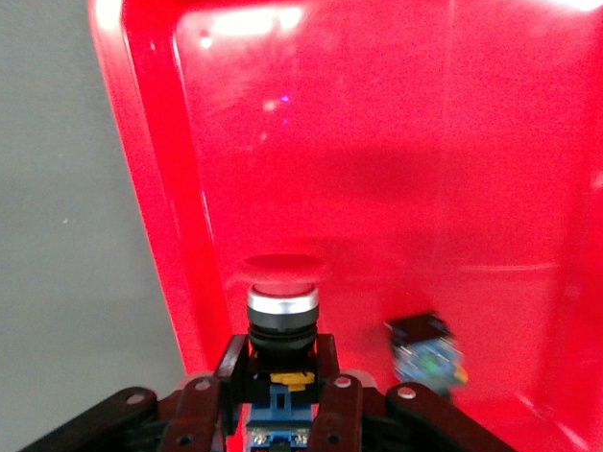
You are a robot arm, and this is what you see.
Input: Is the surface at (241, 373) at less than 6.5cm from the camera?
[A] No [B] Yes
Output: A
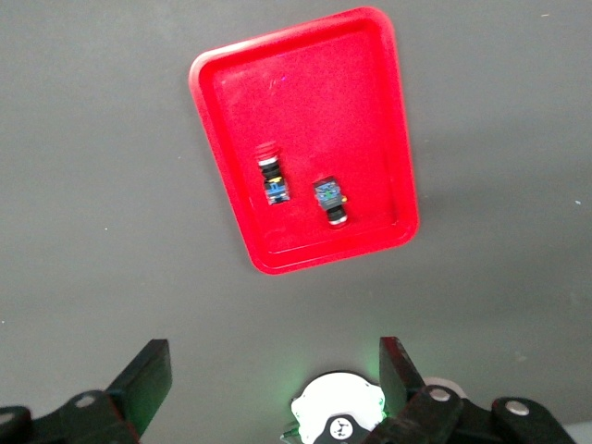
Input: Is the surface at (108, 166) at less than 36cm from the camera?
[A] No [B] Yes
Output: A
